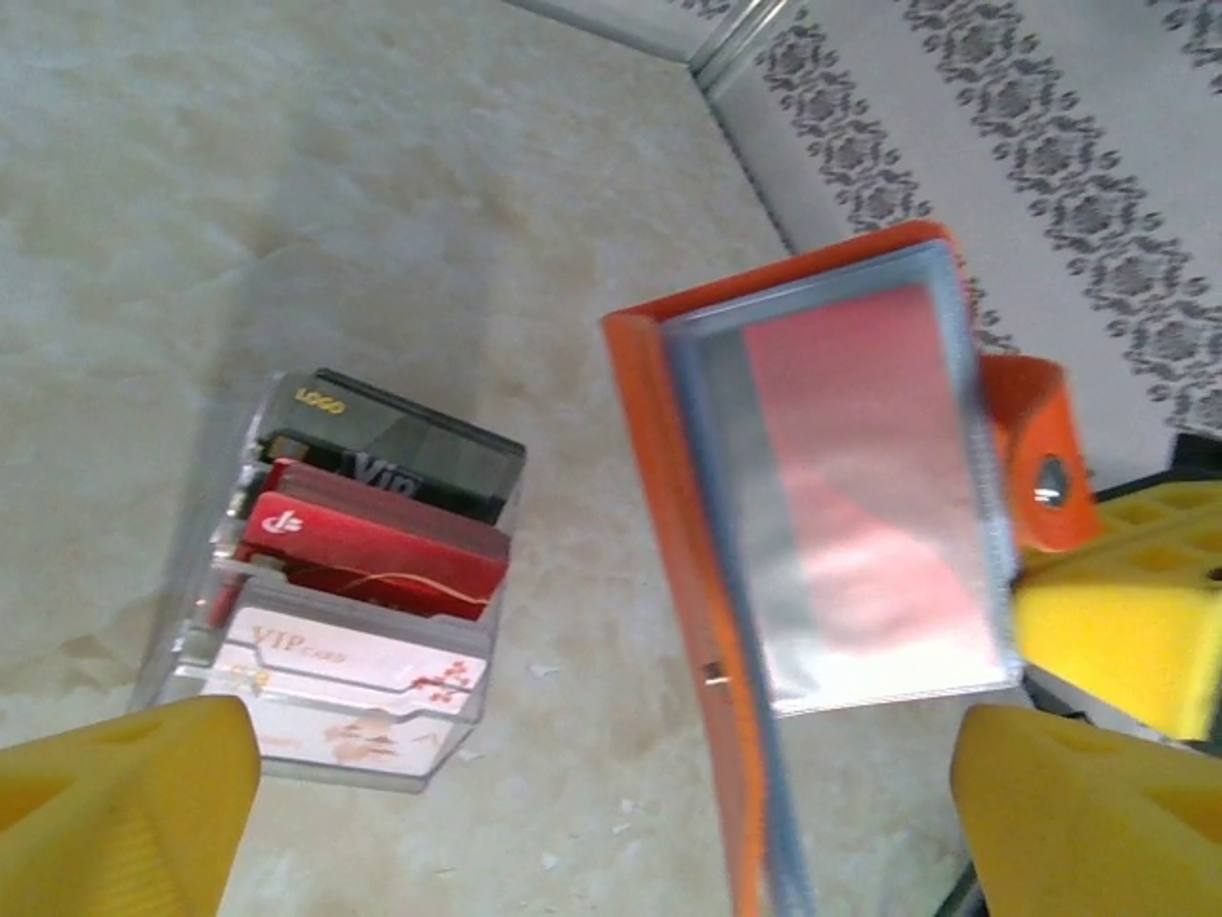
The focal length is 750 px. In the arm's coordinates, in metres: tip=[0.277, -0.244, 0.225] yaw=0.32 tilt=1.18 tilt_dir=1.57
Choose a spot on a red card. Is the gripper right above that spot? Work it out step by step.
Red card: at (860, 459)
Spot straight below the gripper: (185, 885)
Offset right in the image: about 0.054 m
Offset up in the image: about 0.061 m
Image right, in the arm's axes = (cos(yaw), sin(yaw)) = (cos(0.32), sin(0.32)) = (0.949, 0.315)
Image up, in the arm's axes = (-sin(yaw), cos(yaw)) = (-0.315, 0.949)
Move = offset right * image right + offset up * image up = 0.054 * (0.949, 0.315) + 0.061 * (-0.315, 0.949) = (0.032, 0.075) m
Goal = tip + move = (0.277, -0.244) + (0.032, 0.075) = (0.309, -0.169) m
Distance to move = sqrt(0.032^2 + 0.075^2) = 0.082 m
Lined up (within 0.02 m)? 0.082 >= 0.02, so no
